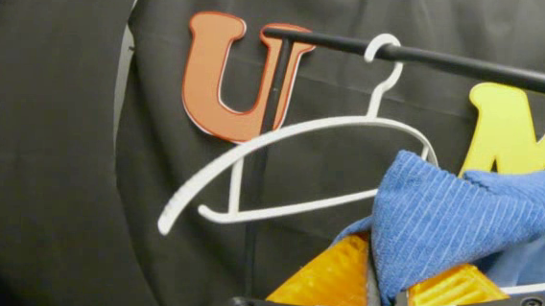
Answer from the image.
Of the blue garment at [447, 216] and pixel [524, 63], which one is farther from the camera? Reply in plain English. Pixel [524, 63], by depth.
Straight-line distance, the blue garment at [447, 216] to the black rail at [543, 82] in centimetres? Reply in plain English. Around 15.0 centimetres.
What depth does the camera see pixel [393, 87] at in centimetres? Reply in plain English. Estimated at 54.0 centimetres.
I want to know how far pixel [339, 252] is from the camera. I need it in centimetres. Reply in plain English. About 12.1 centimetres.
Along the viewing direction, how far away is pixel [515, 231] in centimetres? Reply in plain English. Depth: 9.3 centimetres.
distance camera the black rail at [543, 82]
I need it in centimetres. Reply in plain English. The depth is 14.5 centimetres.
